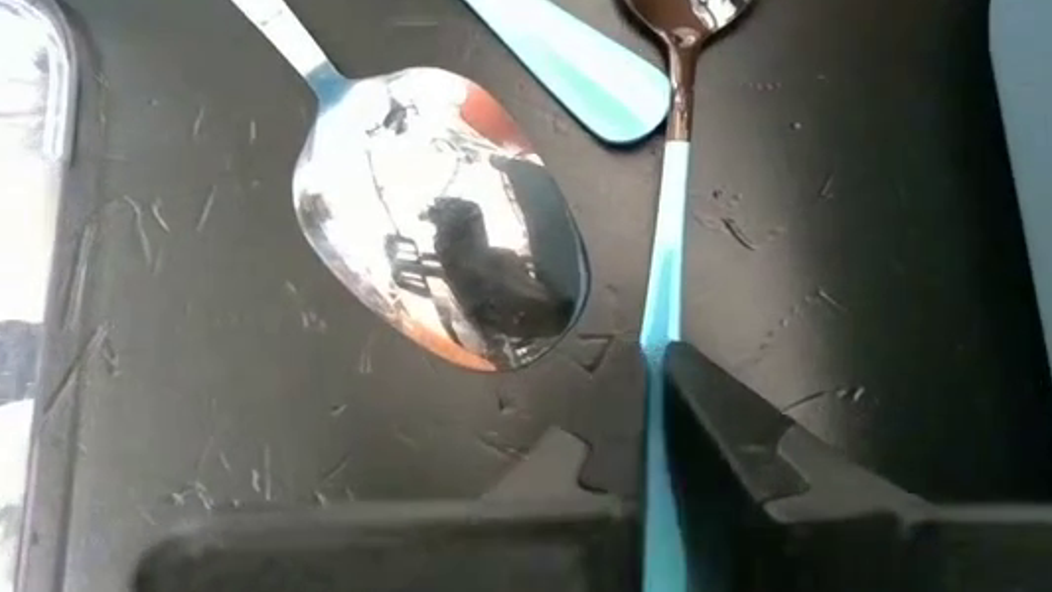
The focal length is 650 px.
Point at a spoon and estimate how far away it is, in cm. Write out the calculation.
Location: (437, 222)
Edge pixels: (294, 202), (426, 69)
Size in the image = √((426 - 294)² + (202 - 69)²) = 187 px
Real size ≈ 3.6 cm
Distance from the camera = focal length · real size / size in the image = 650 · 3.6 / 187 = 12.5 cm
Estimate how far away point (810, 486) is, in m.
0.06
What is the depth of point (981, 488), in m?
0.11
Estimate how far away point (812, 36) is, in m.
0.12
